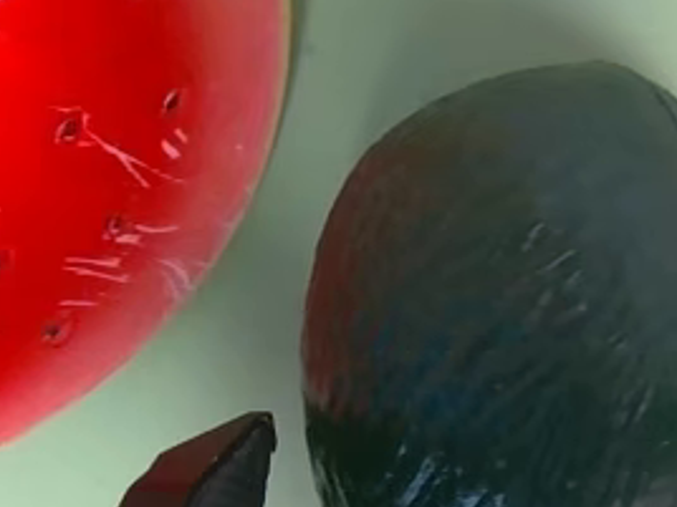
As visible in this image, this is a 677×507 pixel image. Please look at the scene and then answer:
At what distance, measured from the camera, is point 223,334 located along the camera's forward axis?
0.621 feet

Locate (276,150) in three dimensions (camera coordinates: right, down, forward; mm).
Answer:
(-10, -18, 182)

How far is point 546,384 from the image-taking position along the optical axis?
0.100 m

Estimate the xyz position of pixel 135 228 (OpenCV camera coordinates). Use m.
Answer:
(-0.029, -0.003, 0.152)

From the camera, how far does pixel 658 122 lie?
107 millimetres

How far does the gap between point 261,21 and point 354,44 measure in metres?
0.027

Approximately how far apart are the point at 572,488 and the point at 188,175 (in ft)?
0.260

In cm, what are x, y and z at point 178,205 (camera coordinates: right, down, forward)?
(-2.3, -0.7, 15.6)

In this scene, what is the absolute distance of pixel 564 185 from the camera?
0.336ft

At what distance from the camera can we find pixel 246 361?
0.615ft

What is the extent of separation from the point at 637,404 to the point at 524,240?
0.82 inches

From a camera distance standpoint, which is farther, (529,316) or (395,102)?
(395,102)

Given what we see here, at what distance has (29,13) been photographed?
0.124 meters

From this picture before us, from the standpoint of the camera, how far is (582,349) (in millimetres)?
99

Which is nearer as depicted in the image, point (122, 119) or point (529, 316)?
point (529, 316)

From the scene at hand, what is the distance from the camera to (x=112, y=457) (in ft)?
0.657

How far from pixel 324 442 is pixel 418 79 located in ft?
0.245

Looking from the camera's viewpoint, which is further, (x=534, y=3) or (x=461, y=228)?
(x=534, y=3)

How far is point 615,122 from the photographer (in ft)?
0.347

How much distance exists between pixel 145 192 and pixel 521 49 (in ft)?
0.207
